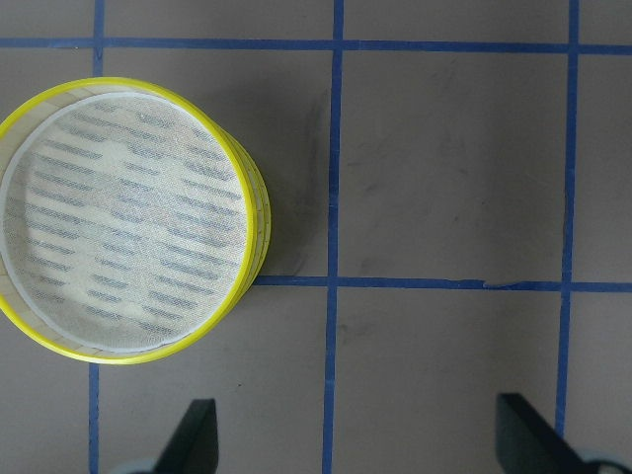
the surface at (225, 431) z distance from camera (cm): 47
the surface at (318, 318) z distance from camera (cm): 47
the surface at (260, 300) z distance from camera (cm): 47
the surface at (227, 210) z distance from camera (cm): 38
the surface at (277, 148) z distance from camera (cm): 46
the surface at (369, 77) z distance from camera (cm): 46
